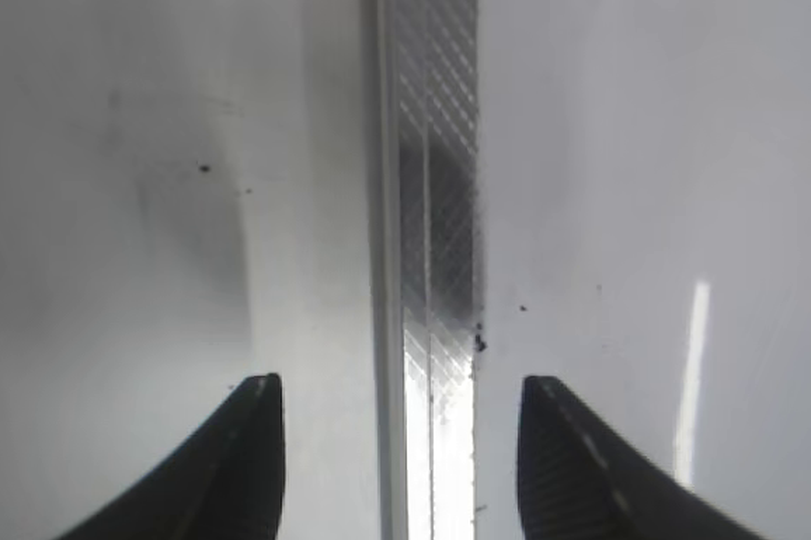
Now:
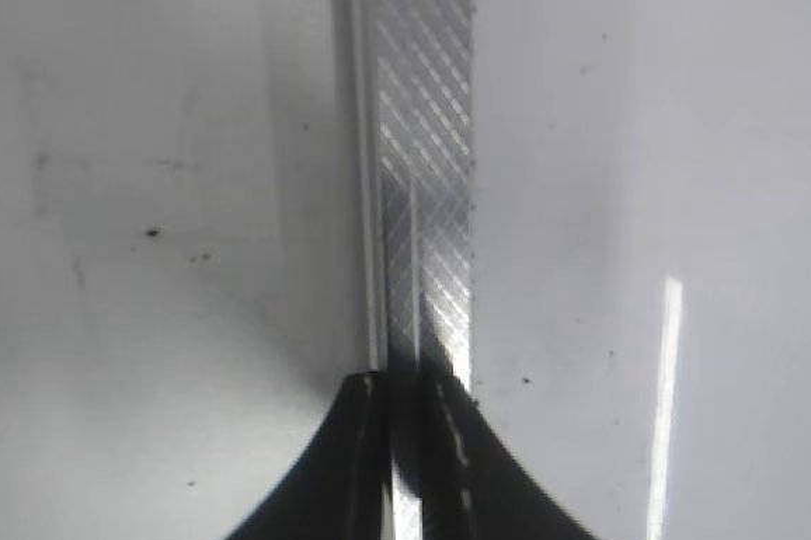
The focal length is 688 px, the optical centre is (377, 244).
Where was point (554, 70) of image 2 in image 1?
[547, 33]
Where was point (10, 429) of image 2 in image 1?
[81, 336]
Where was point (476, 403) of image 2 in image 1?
[479, 327]
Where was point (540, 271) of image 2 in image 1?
[536, 210]
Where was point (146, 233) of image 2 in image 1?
[199, 167]
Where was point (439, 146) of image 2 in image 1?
[448, 94]
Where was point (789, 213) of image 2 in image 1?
[756, 164]
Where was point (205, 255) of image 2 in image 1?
[247, 189]
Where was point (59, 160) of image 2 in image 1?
[129, 103]
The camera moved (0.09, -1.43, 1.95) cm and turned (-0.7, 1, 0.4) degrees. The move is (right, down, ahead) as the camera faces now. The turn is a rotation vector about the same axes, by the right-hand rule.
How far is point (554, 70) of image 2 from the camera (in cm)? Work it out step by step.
In image 1: (547, 33)
Lens distortion: small
Corrected for the turn = (547, 33) rotated by (0.7, -1, -0.4) degrees = (533, 24)
Disparity in y = 24 - 70 = -46 px
Pixels from centre = 24 - 244 = -220 px
Depth = (focal length · move down - pixels from centre · move ahead) / disparity = (688 · (-1.43) - (-220) · 1.95) / (-46) = (-983.84 - (-429)) / (-46) = -554.84 / (-46) = 12.1 cm
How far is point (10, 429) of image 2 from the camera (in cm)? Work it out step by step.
In image 1: (81, 336)
Lens distortion: small
Corrected for the turn = (81, 336) rotated by (0.7, -1, -0.4) degrees = (68, 330)
Disparity in y = 330 - 429 = -99 px
Pixels from centre = 330 - 244 = 86 px
Depth = (focal length · move down - pixels from centre · move ahead) / disparity = (688 · (-1.43) - 86 · 1.95) / (-99) = (-983.84 - 167.7) / (-99) = -1151.54 / (-99) = 11.6 cm
